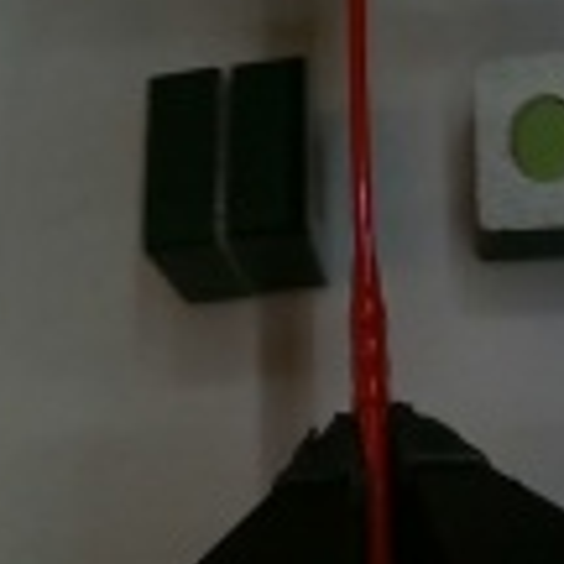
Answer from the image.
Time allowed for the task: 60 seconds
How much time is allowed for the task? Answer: 60 seconds
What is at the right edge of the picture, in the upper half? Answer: A white piece with a green circle
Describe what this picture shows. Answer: A dark gripper and a long, thin red object are seen over a pale surface, with two dark blocks side by side on the left and a white piece with a green circle on the right.
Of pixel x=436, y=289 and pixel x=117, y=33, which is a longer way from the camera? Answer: pixel x=117, y=33
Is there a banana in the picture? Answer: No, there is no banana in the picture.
